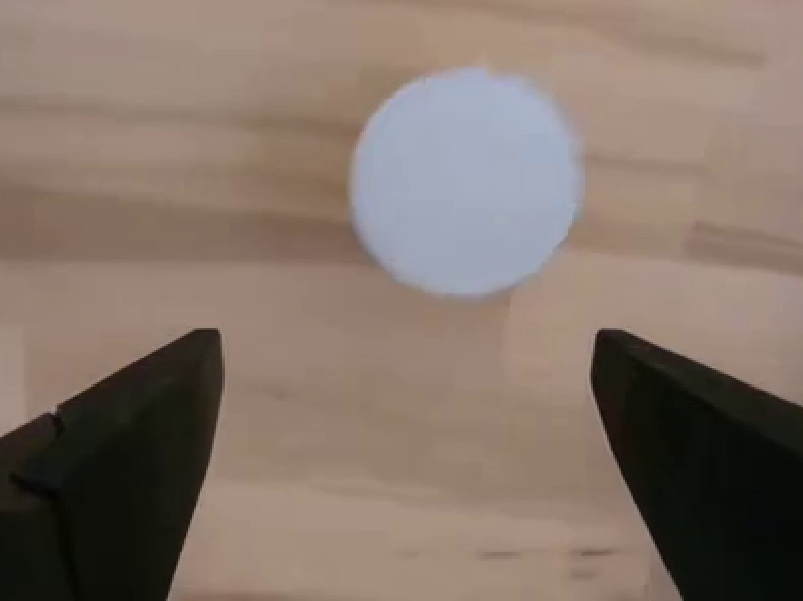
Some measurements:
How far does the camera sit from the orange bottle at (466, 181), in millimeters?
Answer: Roughly 130 millimeters from the viewpoint.
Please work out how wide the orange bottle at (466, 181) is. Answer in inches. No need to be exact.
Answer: It measures about 2 inches.
